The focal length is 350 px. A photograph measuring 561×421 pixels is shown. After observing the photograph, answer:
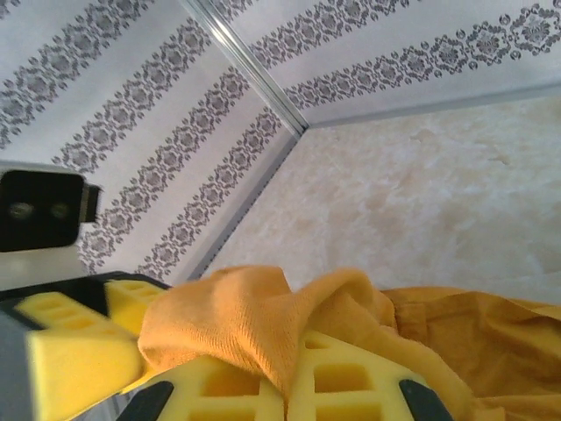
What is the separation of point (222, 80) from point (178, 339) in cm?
83.8

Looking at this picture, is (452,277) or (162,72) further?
(162,72)

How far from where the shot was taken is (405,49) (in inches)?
23.00

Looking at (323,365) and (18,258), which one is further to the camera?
(18,258)

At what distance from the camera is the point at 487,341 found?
0.32 m

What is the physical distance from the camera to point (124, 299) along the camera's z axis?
0.17 meters

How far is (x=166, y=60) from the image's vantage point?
0.75 meters

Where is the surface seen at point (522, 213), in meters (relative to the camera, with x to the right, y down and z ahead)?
(0.271, -0.001, 0.382)

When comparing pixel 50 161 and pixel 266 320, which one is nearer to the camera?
pixel 266 320

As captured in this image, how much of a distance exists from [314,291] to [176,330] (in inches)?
1.40

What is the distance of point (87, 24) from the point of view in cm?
66.3

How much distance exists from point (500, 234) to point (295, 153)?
0.55 metres

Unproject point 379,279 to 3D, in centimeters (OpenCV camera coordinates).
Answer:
(13.0, 8.6, 45.5)

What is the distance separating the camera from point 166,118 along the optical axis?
0.77 meters

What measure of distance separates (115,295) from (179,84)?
2.304ft

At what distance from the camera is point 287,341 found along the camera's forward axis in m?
0.07

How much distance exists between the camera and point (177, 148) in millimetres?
792

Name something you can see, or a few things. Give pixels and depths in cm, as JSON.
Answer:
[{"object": "t-shirt", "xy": [237, 307], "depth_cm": 7.8}]
